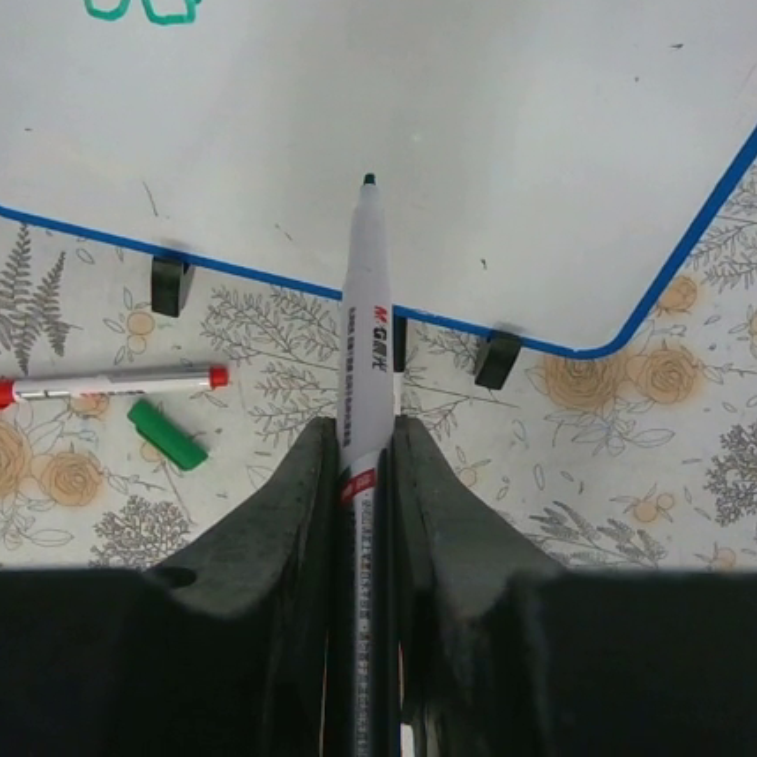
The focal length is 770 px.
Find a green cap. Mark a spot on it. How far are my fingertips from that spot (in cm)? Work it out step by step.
Where the fingertips would meet: pixel (364, 436), depth ≈ 14.9 cm
Green cap: pixel (166, 438), depth ≈ 35.9 cm
Ahead = object depth - fingertip depth = 35.9 - 14.9 = 21.0 cm
Right of the fingertips ≈ -9.4 cm
Down from the fingertips ≈ 2.7 cm
Straight-line distance = √(ahead² + right² + down²) = √(21.0² + (-9.4)² + 2.7²) = 23.2 cm
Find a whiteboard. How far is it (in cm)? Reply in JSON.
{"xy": [551, 60], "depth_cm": 24.2}
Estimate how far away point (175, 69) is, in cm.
26.9
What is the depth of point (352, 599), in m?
0.103
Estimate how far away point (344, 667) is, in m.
0.097
